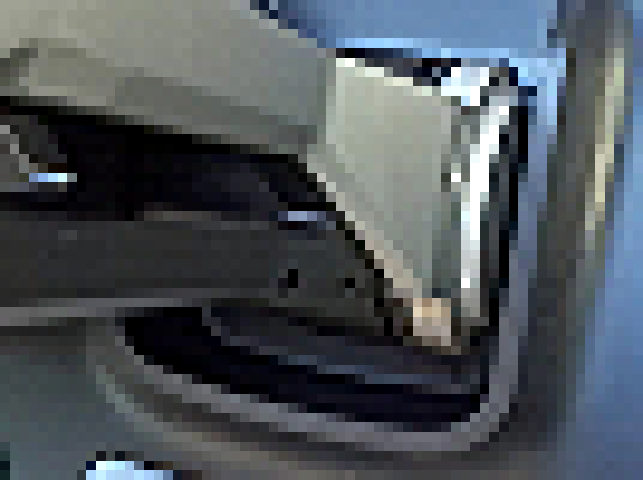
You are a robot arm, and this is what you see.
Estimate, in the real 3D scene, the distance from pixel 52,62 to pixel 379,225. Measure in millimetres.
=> Around 141 mm.
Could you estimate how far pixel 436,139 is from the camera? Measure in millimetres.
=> I'd say 296 mm.
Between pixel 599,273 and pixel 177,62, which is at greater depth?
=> That would be pixel 599,273.
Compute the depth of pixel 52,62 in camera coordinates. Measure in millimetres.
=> Somewhere near 154 mm.
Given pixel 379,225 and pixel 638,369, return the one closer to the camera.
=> Looks like pixel 379,225.
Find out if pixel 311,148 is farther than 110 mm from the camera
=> Yes.
